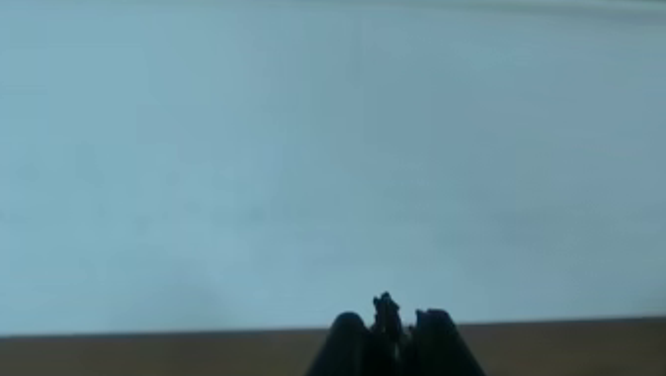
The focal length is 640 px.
Q1. Depth reading at the point at (182, 242)?
A1. Approximately 24.4 inches

Q2. What's the straight distance from the point at (182, 242) over to the point at (277, 287)?
A2. Approximately 4.1 inches

Q3. How far is the point at (216, 88) from where the picture was taken?
A3. Approximately 21.1 inches

